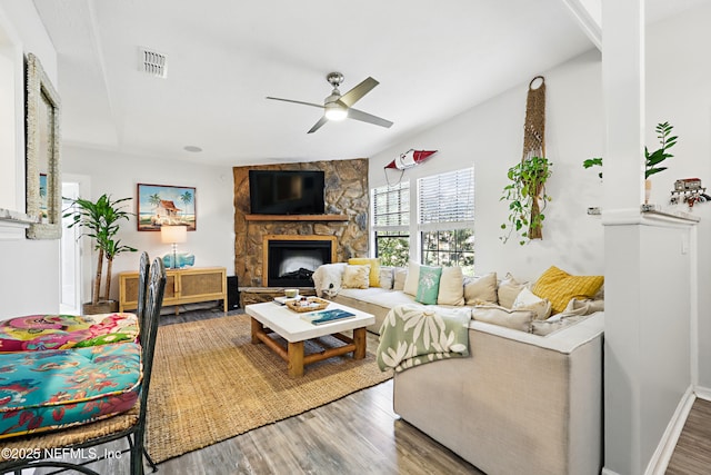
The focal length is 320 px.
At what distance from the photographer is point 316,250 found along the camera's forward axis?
545 cm

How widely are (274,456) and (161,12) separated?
281 cm

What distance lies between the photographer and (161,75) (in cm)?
268

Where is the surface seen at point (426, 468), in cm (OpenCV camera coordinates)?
(35, 115, 157)

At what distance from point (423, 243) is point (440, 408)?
10.3 feet

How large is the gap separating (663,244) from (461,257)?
8.24 ft

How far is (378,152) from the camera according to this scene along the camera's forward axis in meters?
5.25

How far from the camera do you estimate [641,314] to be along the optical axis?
1401 millimetres

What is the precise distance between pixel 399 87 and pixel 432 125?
124 cm

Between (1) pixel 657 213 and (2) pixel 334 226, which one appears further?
(2) pixel 334 226

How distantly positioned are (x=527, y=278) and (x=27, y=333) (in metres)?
3.81

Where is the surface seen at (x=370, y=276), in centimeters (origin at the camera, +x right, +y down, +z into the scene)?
(22, 56, 455)

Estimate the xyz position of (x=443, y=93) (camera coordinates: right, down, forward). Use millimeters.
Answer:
(971, -1575, 3465)

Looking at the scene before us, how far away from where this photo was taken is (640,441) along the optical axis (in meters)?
1.40

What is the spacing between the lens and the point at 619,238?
1.44m

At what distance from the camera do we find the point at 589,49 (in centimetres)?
293

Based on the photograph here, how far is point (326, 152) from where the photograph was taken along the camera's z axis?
5047 mm

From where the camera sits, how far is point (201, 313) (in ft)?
15.7

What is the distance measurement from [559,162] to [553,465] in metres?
2.82

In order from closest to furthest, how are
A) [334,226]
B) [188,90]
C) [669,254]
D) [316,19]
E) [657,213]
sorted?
1. [657,213]
2. [669,254]
3. [316,19]
4. [188,90]
5. [334,226]

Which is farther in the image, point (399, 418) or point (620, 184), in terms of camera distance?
point (399, 418)

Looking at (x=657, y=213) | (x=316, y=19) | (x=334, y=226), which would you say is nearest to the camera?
(x=657, y=213)

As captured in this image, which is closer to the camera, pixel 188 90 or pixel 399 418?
pixel 399 418
